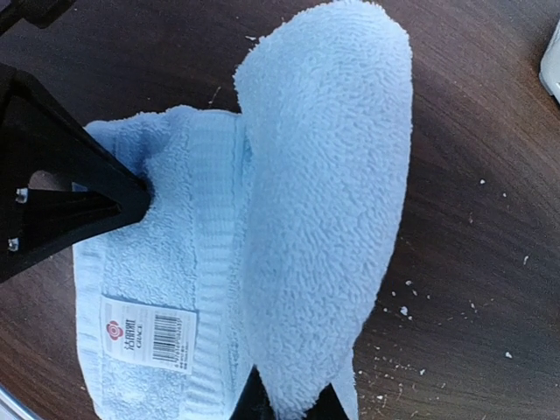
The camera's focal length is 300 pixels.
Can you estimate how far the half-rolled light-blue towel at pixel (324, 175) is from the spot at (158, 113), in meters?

0.114 meters

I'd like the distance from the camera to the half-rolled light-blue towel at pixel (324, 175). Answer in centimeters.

6.6 centimeters

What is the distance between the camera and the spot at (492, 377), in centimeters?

14.8 centimeters

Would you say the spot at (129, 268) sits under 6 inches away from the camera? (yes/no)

Yes

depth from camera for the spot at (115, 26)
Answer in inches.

5.6 inches

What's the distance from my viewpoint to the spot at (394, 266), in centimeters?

14.6 centimeters

